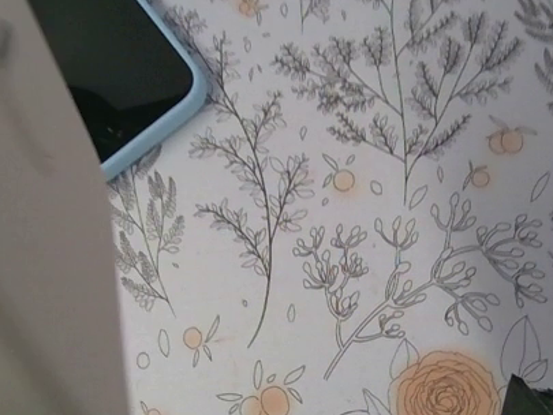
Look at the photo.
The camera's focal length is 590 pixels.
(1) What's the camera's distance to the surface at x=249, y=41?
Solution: 11 inches
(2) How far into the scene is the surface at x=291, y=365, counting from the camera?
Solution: 9 inches
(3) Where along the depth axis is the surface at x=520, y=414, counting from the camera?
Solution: 4 inches
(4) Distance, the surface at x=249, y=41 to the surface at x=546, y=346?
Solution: 7 inches
